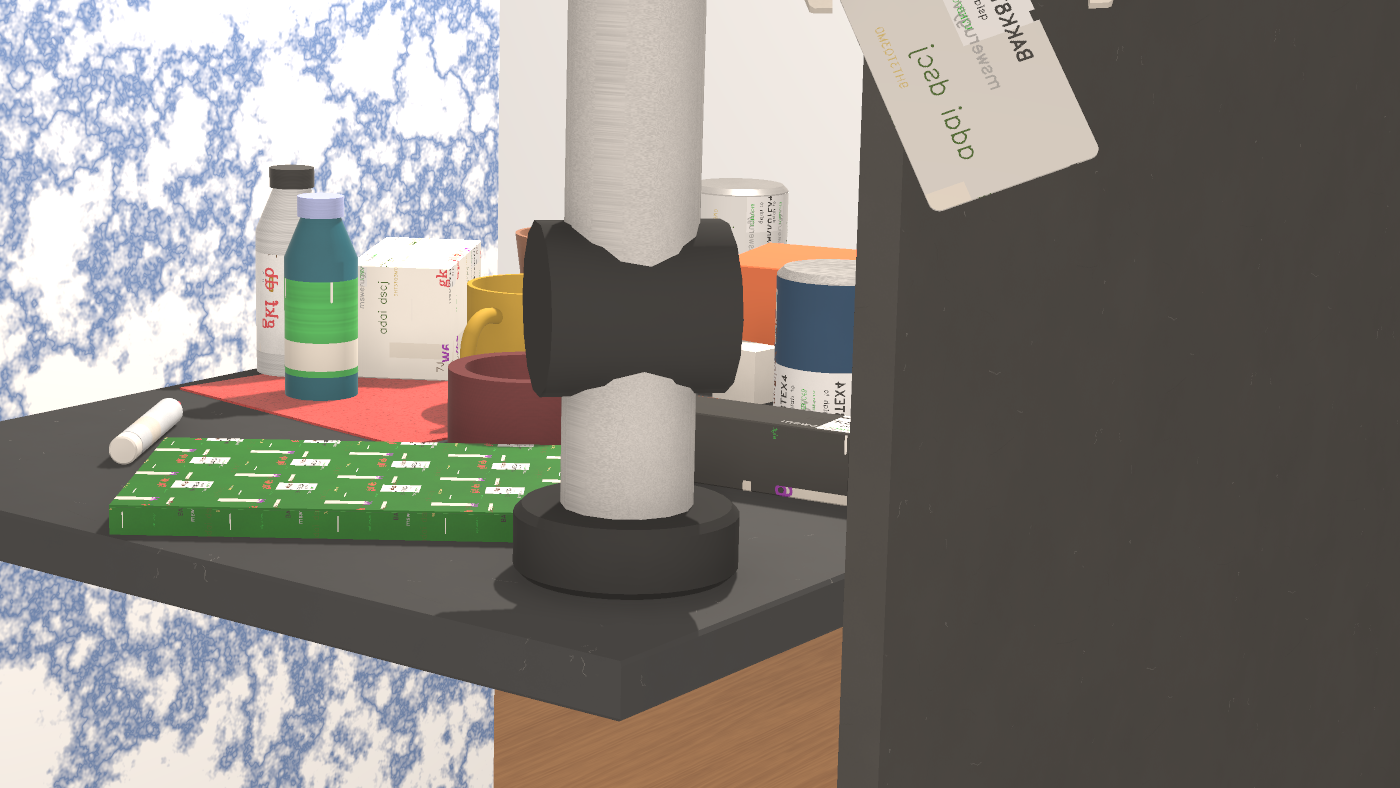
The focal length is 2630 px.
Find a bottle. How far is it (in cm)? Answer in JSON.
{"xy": [321, 303], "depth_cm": 168.4}
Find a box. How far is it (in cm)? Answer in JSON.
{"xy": [413, 306], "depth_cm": 175.9}
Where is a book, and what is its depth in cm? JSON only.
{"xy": [332, 489], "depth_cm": 141.1}
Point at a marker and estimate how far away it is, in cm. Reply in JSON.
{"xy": [145, 431], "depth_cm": 154.4}
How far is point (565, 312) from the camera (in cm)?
124.9
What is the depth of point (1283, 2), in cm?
132.8
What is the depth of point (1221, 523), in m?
1.355
